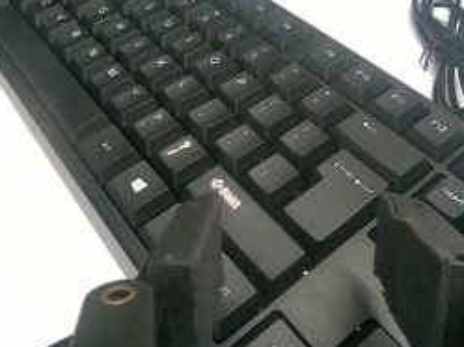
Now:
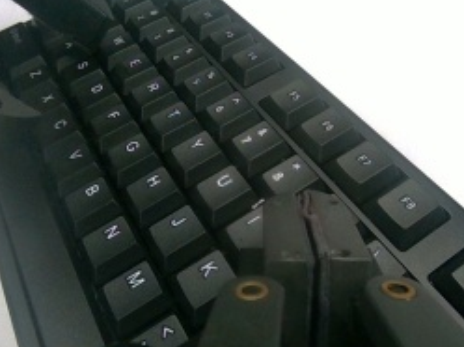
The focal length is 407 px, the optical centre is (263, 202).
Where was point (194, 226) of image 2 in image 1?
[149, 43]
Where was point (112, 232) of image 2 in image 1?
[92, 50]
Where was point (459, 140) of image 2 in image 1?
[329, 16]
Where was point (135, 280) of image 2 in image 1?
[110, 70]
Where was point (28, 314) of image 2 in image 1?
[36, 97]
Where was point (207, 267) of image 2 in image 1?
[158, 60]
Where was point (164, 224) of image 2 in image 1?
[128, 43]
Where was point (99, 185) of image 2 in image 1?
[79, 29]
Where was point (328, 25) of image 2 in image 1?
out of view
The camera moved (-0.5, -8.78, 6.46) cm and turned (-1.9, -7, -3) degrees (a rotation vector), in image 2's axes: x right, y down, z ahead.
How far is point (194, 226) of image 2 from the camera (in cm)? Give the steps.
In image 1: (149, 43)
Lens distortion: small
Corrected for the turn = (149, 43) rotated by (1.9, 7, 3) degrees = (209, 27)
Parallax in y = 27 - 226 = -199 px
Pixels from centre = 27 - 202 = -175 px
Depth = (focal length * move down - pixels from centre * move ahead) / parallax = (407 * (-8.78) - (-175) * 6.46) / (-199) = (-3573.46 - (-1130.5)) / (-199) = -2442.96 / (-199) = 12.3 cm
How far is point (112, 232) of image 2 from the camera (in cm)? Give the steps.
In image 1: (92, 50)
Lens distortion: small
Corrected for the turn = (92, 50) rotated by (1.9, 7, 3) degrees = (154, 34)
Parallax in y = 34 - 232 = -198 px
Pixels from centre = 34 - 202 = -168 px
Depth = (focal length * move down - pixels from centre * move ahead) / parallax = (407 * (-8.78) - (-168) * 6.46) / (-198) = (-3573.46 - (-1085.28)) / (-198) = -2488.18 / (-198) = 12.6 cm
